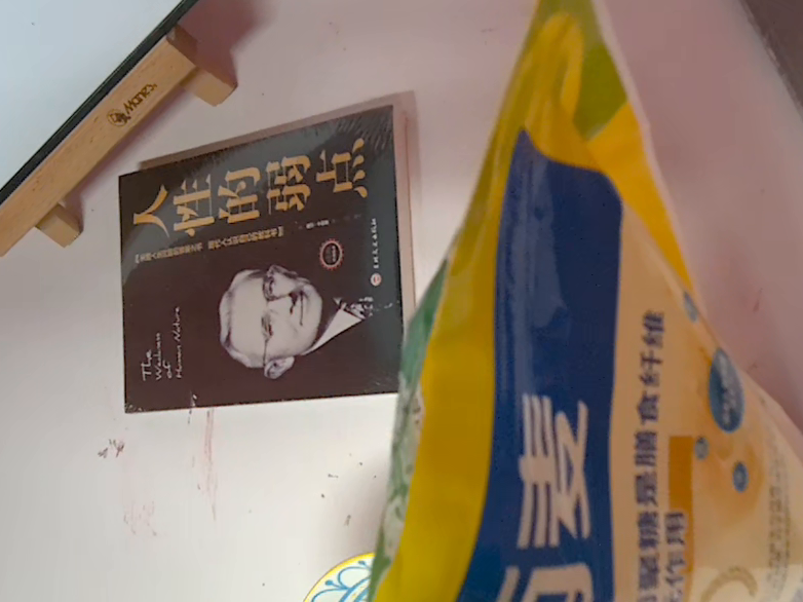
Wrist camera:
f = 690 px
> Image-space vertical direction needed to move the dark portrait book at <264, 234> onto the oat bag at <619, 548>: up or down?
down
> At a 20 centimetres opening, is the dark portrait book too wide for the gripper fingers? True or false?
false
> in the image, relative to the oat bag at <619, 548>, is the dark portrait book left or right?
left
